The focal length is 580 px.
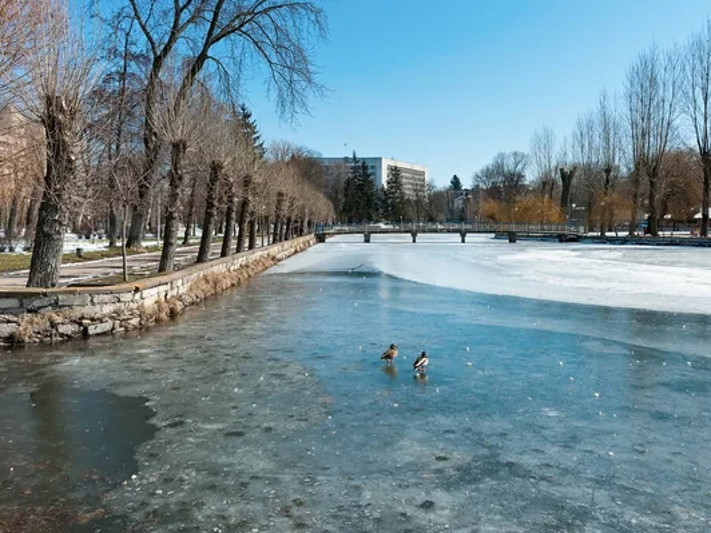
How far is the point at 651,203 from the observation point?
49823 millimetres

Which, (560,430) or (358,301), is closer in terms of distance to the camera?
(560,430)

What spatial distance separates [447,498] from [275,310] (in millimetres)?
10178

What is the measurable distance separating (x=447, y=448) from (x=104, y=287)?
8017 mm

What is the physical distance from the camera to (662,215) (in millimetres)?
68587

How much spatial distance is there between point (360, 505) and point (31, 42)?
11642 millimetres

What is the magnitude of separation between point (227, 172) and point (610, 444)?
17.9m

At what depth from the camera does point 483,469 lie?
463cm

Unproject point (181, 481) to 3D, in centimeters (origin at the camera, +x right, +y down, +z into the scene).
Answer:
(-132, 162, 442)

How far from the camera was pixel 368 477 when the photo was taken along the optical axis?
4.47 m

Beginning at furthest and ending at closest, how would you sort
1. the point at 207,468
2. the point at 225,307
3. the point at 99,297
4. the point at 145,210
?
the point at 145,210, the point at 225,307, the point at 99,297, the point at 207,468

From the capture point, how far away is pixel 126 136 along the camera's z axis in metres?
21.1

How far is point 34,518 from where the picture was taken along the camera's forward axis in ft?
12.5

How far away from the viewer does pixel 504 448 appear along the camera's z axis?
5096 mm

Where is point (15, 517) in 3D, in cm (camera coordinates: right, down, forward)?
(-222, 164, 383)

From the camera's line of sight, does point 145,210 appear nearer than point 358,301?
No

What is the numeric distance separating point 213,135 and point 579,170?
58771 millimetres

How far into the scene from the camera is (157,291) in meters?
12.7

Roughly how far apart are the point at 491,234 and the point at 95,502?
253ft

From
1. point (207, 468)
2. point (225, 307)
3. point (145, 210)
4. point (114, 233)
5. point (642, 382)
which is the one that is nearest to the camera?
point (207, 468)

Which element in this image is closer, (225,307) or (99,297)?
(99,297)

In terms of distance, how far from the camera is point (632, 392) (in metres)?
6.83

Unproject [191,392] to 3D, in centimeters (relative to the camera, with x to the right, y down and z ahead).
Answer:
(-193, 148, 691)
